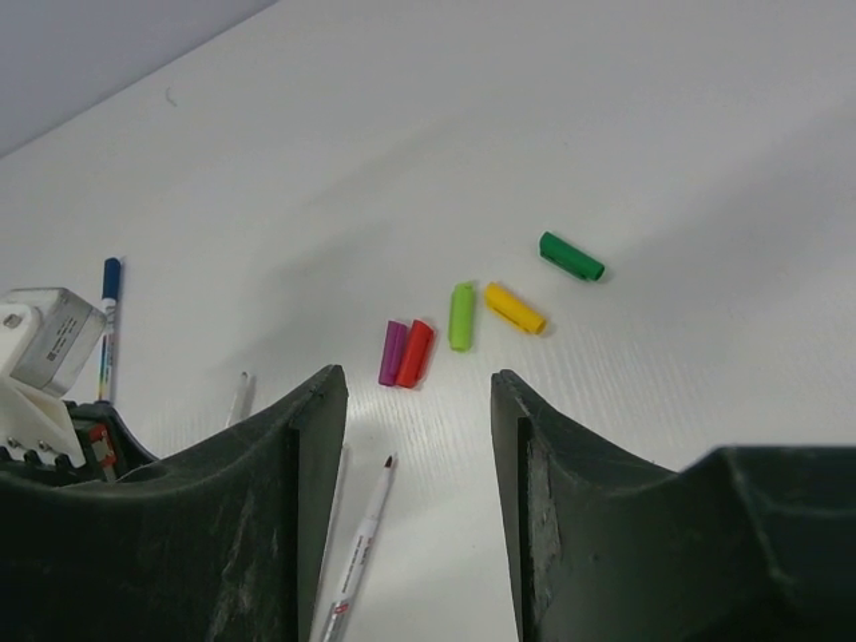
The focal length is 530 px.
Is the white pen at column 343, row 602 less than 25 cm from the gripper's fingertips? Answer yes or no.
Yes.
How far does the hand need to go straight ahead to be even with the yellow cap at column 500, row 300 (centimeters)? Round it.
About 12 cm.
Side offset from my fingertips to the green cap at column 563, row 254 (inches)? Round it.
3 in to the right.
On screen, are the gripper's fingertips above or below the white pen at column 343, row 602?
Above.
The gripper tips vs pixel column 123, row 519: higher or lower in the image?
Higher.
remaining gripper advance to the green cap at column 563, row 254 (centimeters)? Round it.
About 14 cm.
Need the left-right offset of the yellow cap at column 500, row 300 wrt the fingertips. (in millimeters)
40 mm to the right.
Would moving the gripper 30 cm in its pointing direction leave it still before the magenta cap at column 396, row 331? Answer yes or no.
No.
